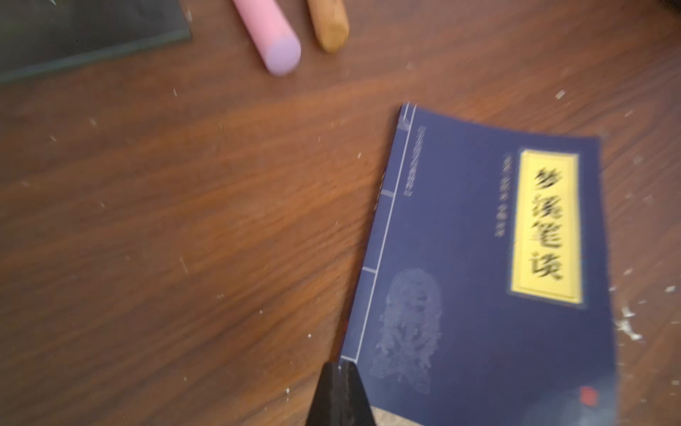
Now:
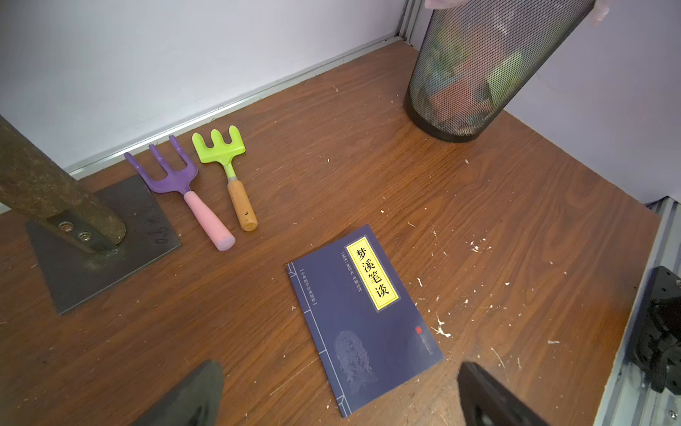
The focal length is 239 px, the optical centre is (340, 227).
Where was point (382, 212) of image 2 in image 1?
[560, 96]
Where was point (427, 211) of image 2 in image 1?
[630, 118]
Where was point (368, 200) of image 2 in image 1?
[539, 67]
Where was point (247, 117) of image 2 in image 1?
out of view
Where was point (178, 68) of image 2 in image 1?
out of view
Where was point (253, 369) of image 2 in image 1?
[312, 309]
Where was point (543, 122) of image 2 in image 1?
out of view
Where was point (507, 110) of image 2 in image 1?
out of view
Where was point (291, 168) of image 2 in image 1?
out of view
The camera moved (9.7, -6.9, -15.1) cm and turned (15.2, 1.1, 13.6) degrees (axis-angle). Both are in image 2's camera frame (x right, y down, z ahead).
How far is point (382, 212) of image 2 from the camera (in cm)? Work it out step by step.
Match in image 1: (560, 96)
Lens distortion: small, but non-square pixels can throw off triangulation
Depth by eye ≈ 39.4 cm
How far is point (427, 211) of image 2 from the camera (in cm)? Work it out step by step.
Match in image 1: (630, 118)
Lens distortion: small
Corrected for the turn = (630, 118) rotated by (-15.2, -1.1, -13.6) degrees = (567, 134)
Parallax in x = 567 − 427 = 140 px
Pixels from centre = 567 − 340 = 227 px
Depth = (focal length × move right − pixels from centre × move ahead) ÷ parallax = (239 × 9.7 − 227 × (-15.1)) ÷ 140 = (2318.3 − (-3427.7)) ÷ 140 = 5746 ÷ 140 = 41.0 cm
